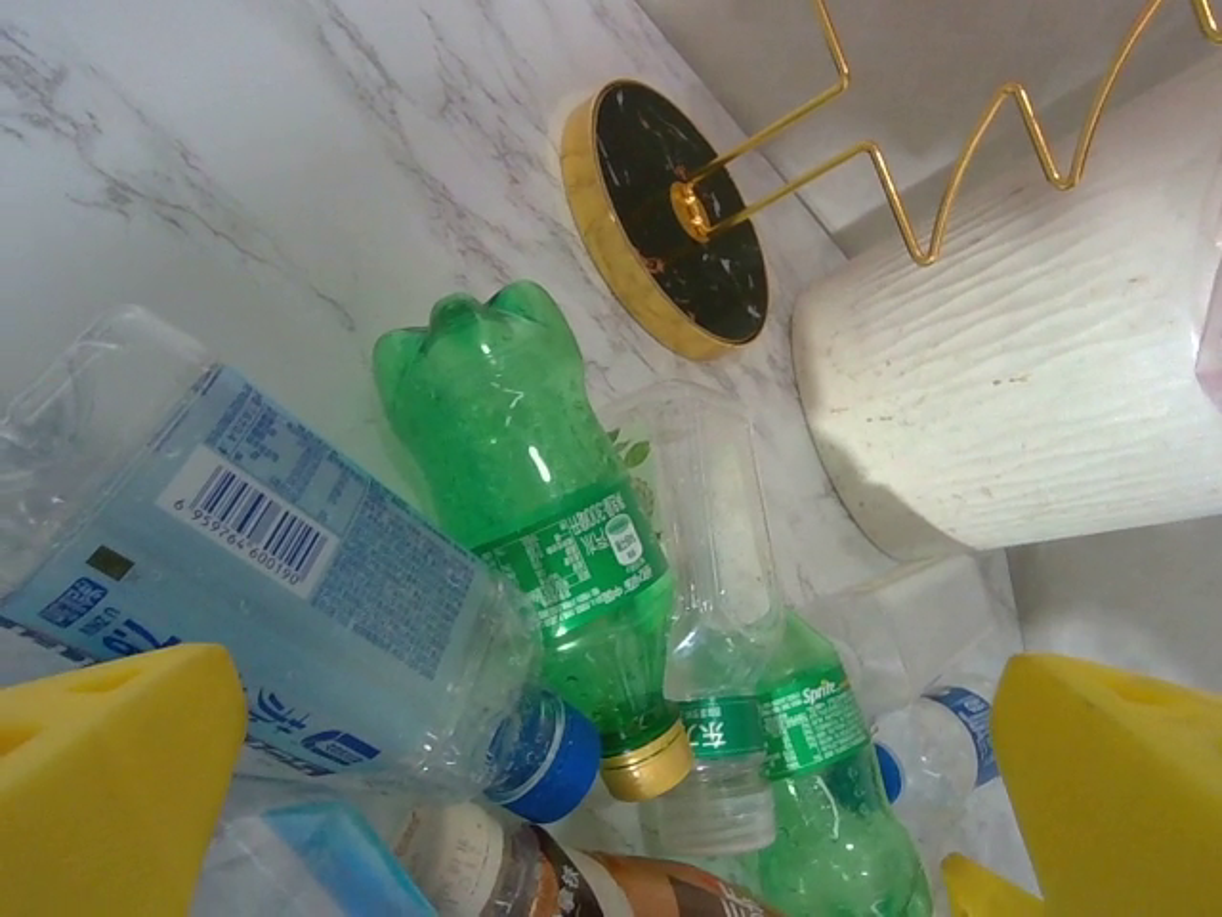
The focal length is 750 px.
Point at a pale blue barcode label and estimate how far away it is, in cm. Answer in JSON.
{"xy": [251, 556], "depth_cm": 13.9}
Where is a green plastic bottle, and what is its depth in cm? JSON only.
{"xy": [527, 478], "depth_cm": 20.9}
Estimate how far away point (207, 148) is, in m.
0.221
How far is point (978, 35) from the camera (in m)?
0.492
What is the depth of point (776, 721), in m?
0.278
